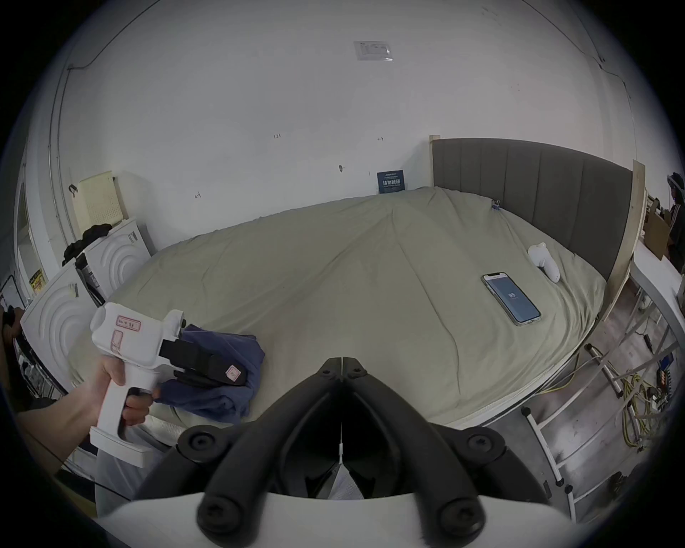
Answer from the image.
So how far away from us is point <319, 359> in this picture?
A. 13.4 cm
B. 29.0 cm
B
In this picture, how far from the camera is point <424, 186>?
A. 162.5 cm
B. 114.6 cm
B
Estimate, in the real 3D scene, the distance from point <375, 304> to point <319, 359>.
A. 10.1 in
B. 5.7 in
B
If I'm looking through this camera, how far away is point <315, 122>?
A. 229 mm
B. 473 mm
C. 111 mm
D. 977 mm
D
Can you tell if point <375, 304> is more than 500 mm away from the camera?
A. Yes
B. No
B
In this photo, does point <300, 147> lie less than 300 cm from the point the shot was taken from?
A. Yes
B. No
A
